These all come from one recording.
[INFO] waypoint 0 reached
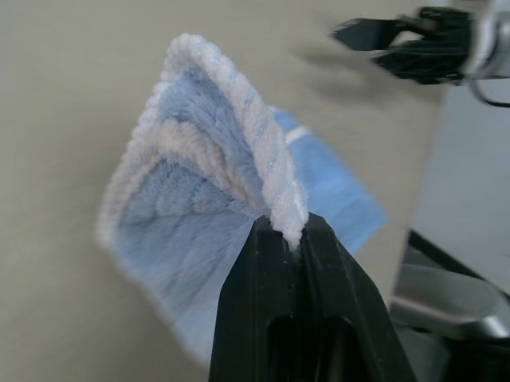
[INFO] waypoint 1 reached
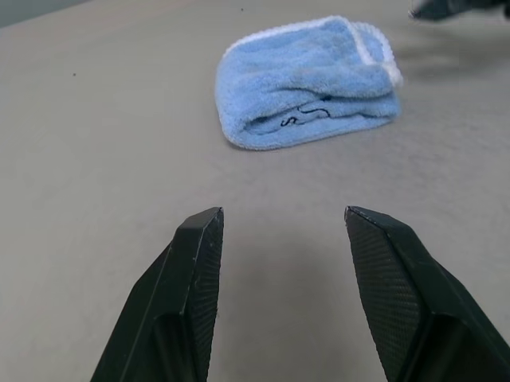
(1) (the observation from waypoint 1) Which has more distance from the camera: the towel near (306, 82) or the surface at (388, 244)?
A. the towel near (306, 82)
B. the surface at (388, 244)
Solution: A.
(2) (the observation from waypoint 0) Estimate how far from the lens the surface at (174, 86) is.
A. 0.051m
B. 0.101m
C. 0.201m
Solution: B.
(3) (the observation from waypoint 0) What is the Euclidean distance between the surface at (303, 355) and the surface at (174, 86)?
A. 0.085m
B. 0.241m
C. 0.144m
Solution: A.
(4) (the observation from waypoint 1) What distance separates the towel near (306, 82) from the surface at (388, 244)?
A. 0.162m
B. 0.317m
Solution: A.
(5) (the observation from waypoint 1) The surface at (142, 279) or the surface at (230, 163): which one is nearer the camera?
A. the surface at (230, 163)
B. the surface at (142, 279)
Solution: B.
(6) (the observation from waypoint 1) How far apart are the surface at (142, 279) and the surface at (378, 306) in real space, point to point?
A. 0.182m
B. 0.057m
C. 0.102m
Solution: B.
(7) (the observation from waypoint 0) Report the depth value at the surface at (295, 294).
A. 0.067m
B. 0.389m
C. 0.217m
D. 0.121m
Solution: A.
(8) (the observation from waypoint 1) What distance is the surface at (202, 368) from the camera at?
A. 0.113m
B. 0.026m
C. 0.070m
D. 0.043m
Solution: C.
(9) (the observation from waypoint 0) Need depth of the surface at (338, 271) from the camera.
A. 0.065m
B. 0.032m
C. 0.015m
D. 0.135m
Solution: A.
